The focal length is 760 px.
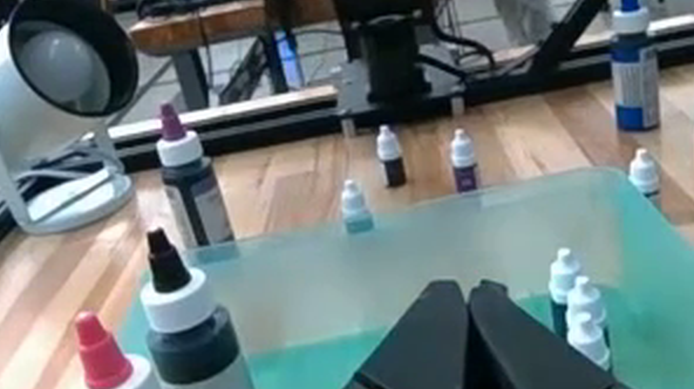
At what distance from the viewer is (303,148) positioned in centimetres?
78.7

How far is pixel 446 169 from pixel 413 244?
9.80 inches

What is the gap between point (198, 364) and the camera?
11.75 inches

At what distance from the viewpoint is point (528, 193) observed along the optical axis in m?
0.401

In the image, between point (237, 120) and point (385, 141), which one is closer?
point (385, 141)

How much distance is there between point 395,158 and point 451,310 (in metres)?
0.557

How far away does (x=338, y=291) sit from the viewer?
16.69 inches

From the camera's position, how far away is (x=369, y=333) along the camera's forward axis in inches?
16.93

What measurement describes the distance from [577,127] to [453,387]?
0.624 m

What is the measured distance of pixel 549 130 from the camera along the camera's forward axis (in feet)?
2.191

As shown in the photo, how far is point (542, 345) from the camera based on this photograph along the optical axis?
81 mm

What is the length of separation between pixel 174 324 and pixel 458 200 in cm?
17.3

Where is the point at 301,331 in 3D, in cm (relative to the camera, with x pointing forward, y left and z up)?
(43.3, 2.5, -7.8)

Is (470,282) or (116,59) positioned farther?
(116,59)

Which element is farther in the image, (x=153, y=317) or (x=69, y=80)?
(x=69, y=80)

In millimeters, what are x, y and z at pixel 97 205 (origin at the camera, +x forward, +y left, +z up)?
(729, 231, -10)

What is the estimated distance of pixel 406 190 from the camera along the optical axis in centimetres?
63.3
